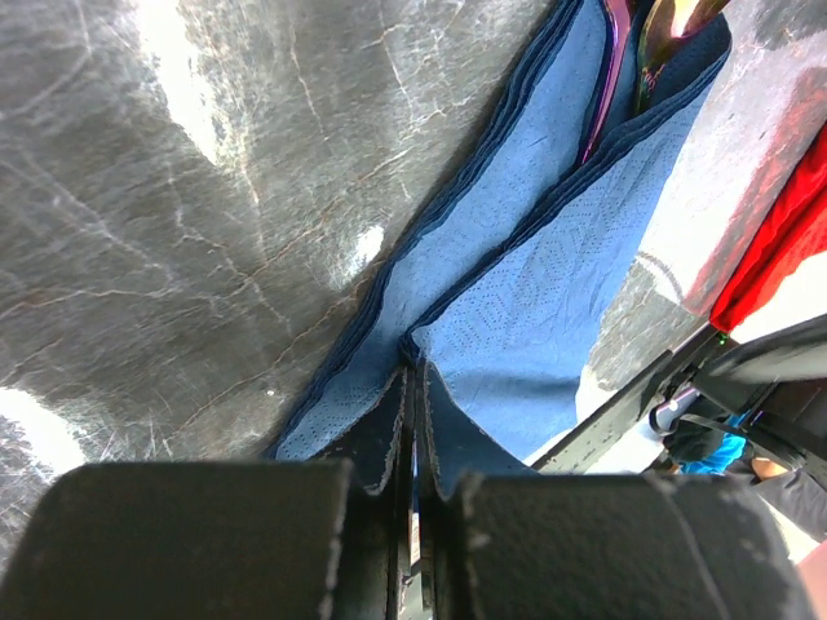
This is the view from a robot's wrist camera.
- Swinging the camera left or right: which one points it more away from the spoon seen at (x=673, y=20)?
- left
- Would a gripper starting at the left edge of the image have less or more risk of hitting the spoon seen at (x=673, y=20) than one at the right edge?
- less
